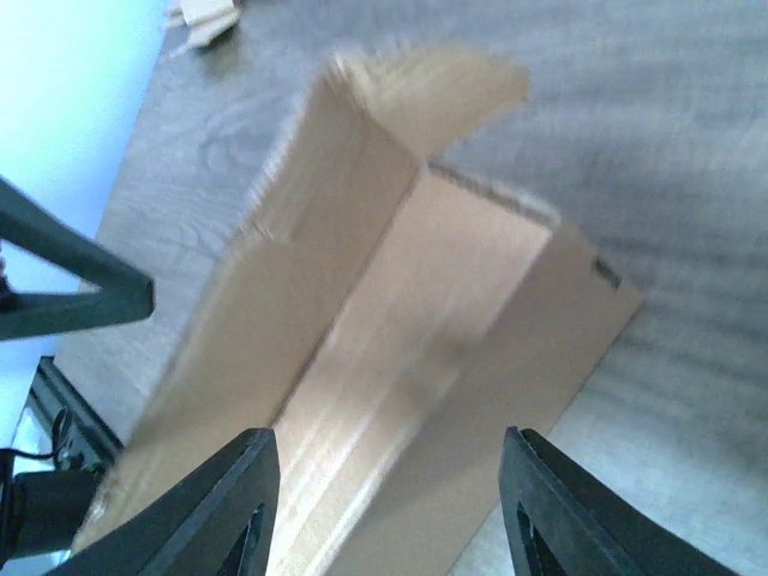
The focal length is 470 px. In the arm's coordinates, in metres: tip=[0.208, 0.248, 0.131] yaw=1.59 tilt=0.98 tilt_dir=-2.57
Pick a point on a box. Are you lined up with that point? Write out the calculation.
Box: at (401, 309)
Going straight down, the gripper lands at: (574, 458)
Offset right in the image ~ -0.013 m
Offset up in the image ~ 0.040 m
Image right, in the arm's axes = (cos(yaw), sin(yaw)) = (cos(1.59), sin(1.59)) = (-0.019, 1.000)
Image up, in the arm's axes = (-sin(yaw), cos(yaw)) = (-1.000, -0.019)
Move = offset right * image right + offset up * image up = -0.013 * (-0.019, 1.000) + 0.040 * (-1.000, -0.019) = (-0.040, -0.014) m
New position = tip + move = (0.208, 0.248) + (-0.040, -0.014) = (0.168, 0.234) m
Length of the move = sqrt((-0.040)**2 + (-0.014)**2) = 0.042 m
Lined up (within 0.02 m)? 0.042 >= 0.02, so no
